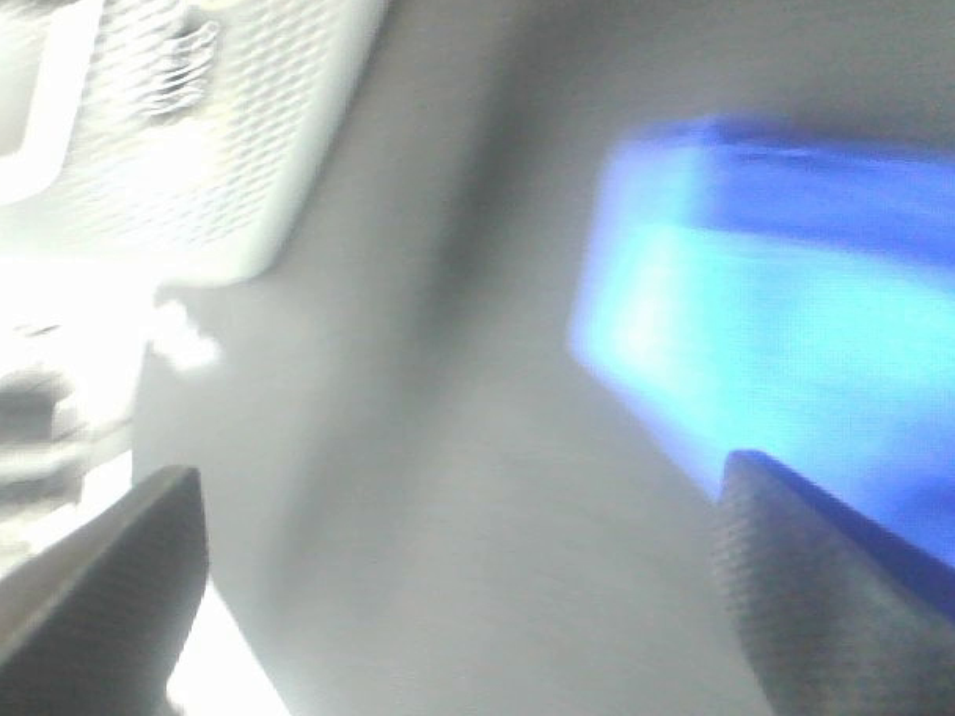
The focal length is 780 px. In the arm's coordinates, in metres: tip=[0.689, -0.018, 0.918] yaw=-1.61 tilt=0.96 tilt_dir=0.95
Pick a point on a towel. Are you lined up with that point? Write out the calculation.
Towel: pixel (767, 308)
Going straight down, the gripper lands at: (885, 460)
Error right in the picture: about -0.033 m
Error up in the picture: about 0.047 m
Picture right, in the arm's axes = (cos(yaw), sin(yaw)) = (cos(-1.61), sin(-1.61)) = (-0.039, -0.999)
Picture up, in the arm's axes = (-sin(yaw), cos(yaw)) = (0.999, -0.039)
Move = error right * picture right + error up * picture up = -0.033 * (-0.039, -0.999) + 0.047 * (0.999, -0.039) = (0.048, 0.031) m
New position = tip + move = (0.689, -0.018) + (0.048, 0.031) = (0.737, 0.013) m
Length of the move = sqrt(0.048^2 + 0.031^2) = 0.057 m
Lined up (within 0.02 m)? 0.057 >= 0.02, so no
